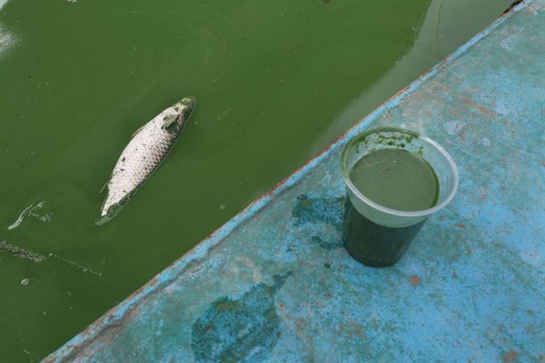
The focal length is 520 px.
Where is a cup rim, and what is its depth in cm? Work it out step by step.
Position in the image: (383, 207)
Edge pixels: (341, 157), (456, 191)
Span in pixels = sqrt((456 - 341)^2 + (191 - 157)^2) = 120 px
Physical span ≈ 8.7 cm
Distance = focal length * physical span / span in pixels = 520 * 8.7 / 120 = 37.7 cm
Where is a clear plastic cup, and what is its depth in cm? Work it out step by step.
Position in the image: (381, 221)
Edge pixels: (364, 263), (415, 134)
Span in pixels = sqrt((415 - 364)^2 + (263 - 134)^2) = 139 px
Physical span ≈ 10.8 cm
Distance = focal length * physical span / span in pixels = 520 * 10.8 / 139 = 40.4 cm
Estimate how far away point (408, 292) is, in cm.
43.7
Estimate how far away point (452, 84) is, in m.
0.58
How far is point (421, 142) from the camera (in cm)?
40.6
